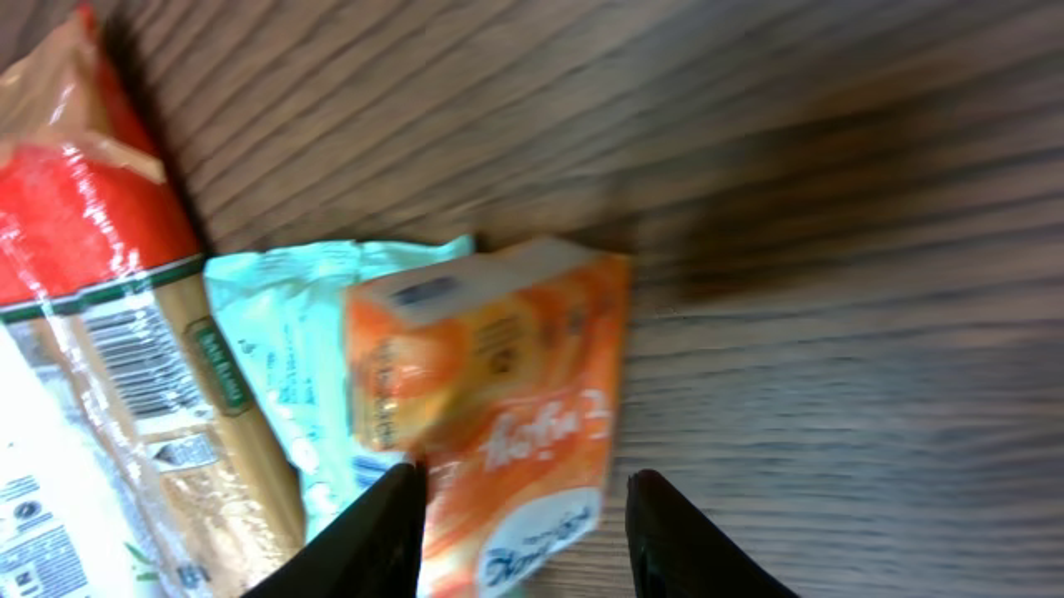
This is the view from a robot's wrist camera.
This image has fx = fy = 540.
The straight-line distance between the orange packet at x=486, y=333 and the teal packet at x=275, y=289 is 7.7 centimetres.
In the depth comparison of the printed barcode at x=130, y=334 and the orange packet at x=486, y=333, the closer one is the orange packet.
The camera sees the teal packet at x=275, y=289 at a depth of 13.8 centimetres.
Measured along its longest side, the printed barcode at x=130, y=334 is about 3.5 centimetres.
